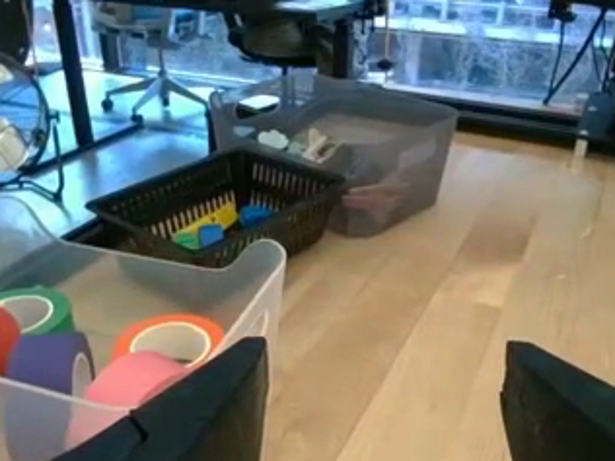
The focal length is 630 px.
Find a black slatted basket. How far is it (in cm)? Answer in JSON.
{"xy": [246, 176], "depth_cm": 53.0}
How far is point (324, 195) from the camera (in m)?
0.471
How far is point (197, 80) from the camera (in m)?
3.641
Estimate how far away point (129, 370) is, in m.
0.288
